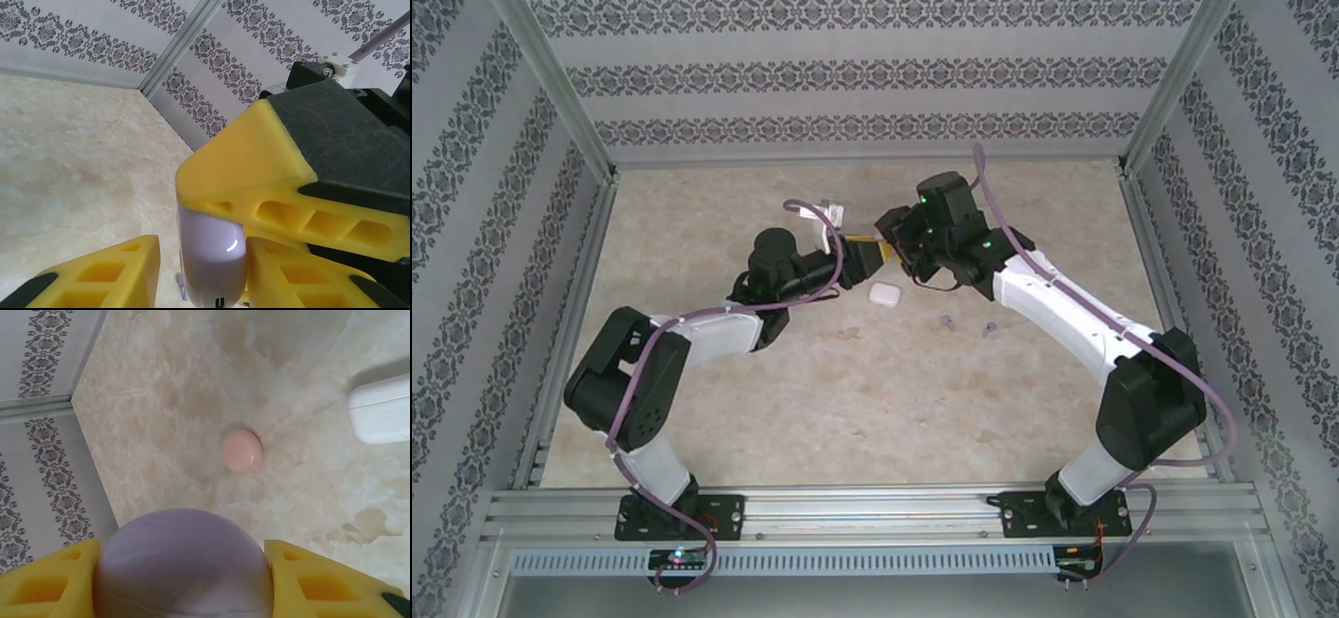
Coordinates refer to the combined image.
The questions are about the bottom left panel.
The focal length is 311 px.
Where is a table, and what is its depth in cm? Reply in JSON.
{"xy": [245, 320], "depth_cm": 30.9}
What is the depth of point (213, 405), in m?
0.369
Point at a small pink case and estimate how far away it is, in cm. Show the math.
Position in the image: (242, 450)
Opposite edges: (242, 428), (242, 473)
Size in the image = 473 - 428 = 45 px
Real size ~ 4.8 cm
Depth = focal length * real size / size in the image = 311 * 4.8 / 45 = 33.2 cm
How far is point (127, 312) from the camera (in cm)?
47.1
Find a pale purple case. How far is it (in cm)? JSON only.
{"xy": [181, 561], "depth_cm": 7.3}
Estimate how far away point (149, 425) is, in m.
0.489
